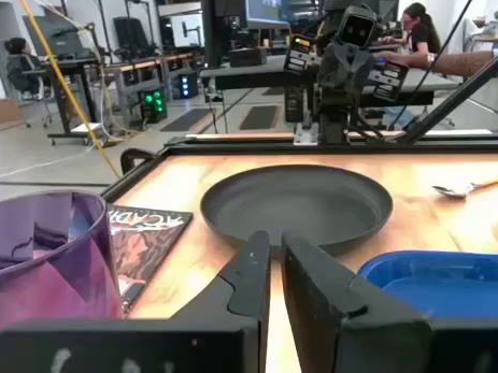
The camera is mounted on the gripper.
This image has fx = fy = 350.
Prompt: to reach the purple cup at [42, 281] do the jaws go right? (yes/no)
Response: no

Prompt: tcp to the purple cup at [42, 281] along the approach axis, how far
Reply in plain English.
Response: The remaining forward travel before the fingers are even with the purple cup at [42, 281] is 3.7 cm.

